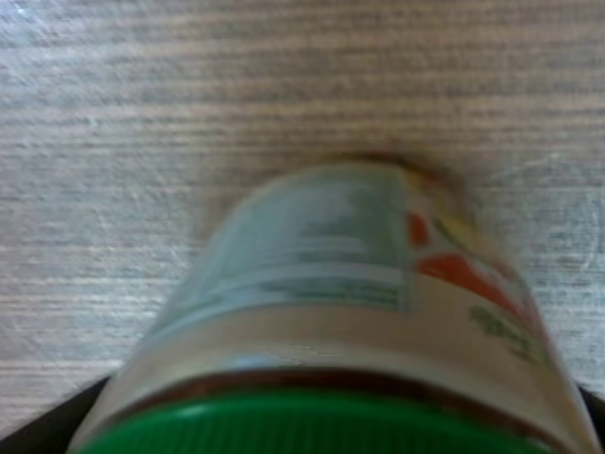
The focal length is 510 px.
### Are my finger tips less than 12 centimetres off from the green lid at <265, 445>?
Yep

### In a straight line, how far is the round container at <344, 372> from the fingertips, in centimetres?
4.6 centimetres

